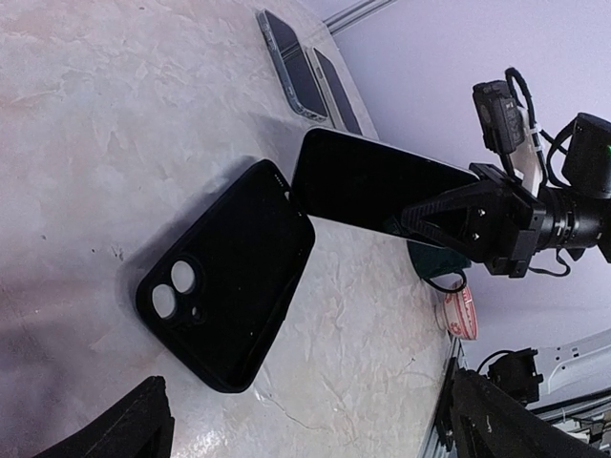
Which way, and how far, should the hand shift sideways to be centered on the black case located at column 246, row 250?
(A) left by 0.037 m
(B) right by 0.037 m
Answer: A
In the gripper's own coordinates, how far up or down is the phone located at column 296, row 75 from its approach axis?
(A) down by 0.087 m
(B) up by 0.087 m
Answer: B
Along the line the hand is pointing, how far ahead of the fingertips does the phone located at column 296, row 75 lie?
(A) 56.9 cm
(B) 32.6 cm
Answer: B
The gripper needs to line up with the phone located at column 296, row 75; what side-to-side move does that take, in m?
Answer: Left by 0.011 m.
